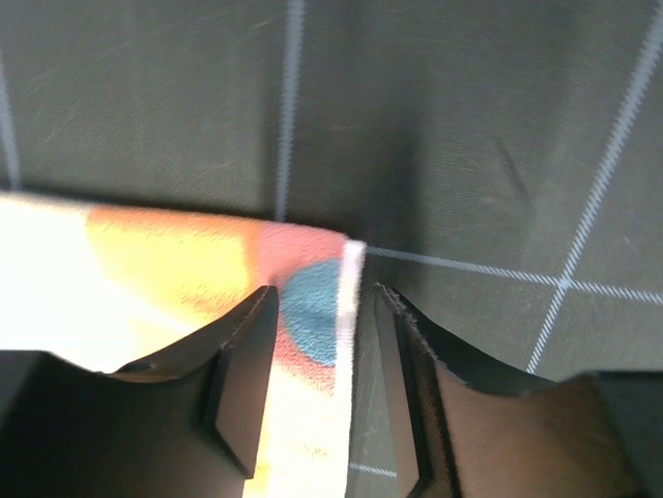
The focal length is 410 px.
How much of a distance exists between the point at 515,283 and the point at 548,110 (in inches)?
2.32

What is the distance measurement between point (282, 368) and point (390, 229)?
0.071m

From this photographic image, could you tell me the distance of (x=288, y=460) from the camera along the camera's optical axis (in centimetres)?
18.3

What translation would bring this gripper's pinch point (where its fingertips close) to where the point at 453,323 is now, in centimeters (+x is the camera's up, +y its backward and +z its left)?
(-1.0, -0.5, -4.9)

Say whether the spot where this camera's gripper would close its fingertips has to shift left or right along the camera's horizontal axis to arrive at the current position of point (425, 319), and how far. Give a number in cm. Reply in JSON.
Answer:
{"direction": "right", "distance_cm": 2.8}

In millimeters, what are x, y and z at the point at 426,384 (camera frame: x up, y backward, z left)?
(-28, -82, -19)

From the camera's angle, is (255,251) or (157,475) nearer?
(157,475)

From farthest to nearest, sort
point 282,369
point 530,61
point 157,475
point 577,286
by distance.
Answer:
point 282,369
point 577,286
point 530,61
point 157,475

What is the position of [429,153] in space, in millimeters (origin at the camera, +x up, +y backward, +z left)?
(31, -134, -32)

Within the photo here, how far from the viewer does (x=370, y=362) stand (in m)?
0.166

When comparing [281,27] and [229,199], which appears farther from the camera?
[229,199]

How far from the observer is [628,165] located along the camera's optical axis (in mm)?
126

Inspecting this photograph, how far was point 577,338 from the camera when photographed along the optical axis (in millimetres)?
149

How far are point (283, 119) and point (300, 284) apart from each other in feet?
0.191

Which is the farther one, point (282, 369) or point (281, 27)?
point (282, 369)

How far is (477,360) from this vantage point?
8.3cm

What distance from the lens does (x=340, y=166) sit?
0.458 ft

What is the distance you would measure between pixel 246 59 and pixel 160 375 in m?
0.106

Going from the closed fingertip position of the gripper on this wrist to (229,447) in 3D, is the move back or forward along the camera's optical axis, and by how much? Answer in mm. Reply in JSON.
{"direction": "back", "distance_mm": 62}

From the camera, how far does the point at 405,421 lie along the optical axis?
0.338 ft

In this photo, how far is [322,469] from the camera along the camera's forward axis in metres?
0.181

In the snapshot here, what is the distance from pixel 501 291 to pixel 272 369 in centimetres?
9.4

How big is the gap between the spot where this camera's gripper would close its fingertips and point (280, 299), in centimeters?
1.7

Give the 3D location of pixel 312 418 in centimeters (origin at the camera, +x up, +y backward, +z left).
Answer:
(-7.1, -17.0, 0.9)

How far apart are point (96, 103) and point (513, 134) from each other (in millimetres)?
144

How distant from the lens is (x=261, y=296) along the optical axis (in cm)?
13.0

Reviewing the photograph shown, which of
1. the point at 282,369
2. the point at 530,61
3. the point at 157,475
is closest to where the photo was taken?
the point at 157,475
